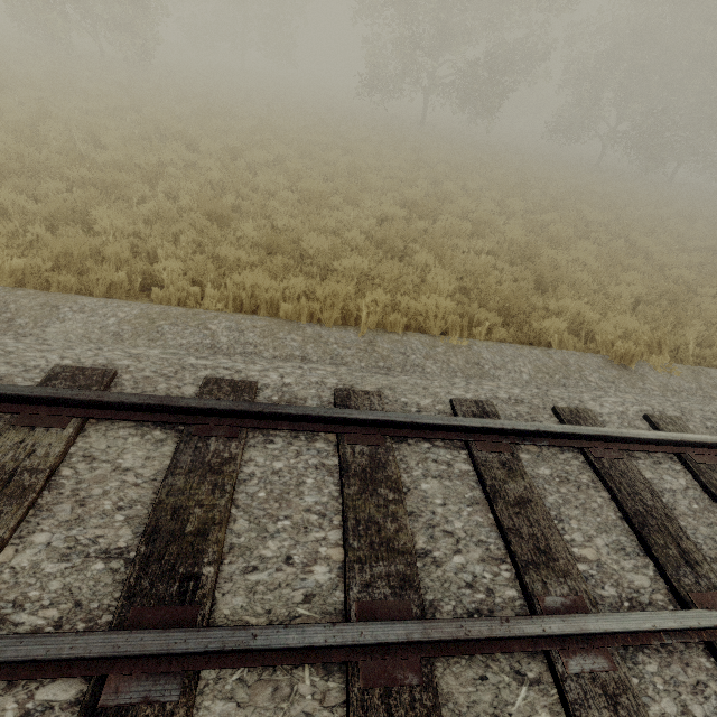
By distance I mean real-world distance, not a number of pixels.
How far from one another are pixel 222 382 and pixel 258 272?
2833 mm

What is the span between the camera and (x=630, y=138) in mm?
25578

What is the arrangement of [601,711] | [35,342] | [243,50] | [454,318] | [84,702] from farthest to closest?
[243,50], [454,318], [35,342], [601,711], [84,702]

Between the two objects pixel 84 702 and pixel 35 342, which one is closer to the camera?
pixel 84 702

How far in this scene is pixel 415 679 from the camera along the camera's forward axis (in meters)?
1.92

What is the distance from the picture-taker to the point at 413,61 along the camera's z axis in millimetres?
21844

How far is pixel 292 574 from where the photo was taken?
7.40ft

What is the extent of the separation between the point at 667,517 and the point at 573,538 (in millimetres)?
1010

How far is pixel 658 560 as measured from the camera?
2.76 m

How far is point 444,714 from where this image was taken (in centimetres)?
189

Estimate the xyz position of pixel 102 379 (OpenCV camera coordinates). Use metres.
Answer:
(-2.19, 0.18, 3.07)

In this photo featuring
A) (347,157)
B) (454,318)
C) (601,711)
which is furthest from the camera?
(347,157)

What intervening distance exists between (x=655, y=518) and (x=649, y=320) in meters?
5.79

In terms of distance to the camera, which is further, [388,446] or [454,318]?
[454,318]

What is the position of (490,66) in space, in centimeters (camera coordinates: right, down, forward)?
(831, -1842, 2262)

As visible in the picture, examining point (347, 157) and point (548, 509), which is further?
point (347, 157)

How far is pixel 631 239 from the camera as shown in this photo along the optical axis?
1262 centimetres

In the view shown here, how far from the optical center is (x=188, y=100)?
1631cm

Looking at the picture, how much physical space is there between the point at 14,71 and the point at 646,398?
2257 cm

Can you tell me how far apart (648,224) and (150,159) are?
18.4 metres

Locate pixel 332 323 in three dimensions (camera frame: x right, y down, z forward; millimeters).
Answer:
(-350, -469, 4762)

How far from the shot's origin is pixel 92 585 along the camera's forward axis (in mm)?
2021
